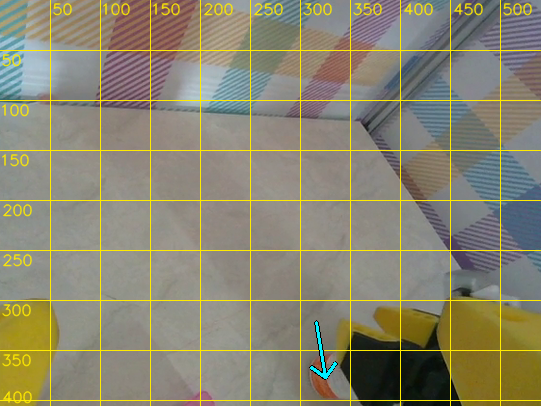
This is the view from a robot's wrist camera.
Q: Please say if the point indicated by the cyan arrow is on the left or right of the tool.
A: right
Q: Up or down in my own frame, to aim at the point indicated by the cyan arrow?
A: down
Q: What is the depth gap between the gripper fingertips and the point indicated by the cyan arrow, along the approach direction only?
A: 18.4 cm
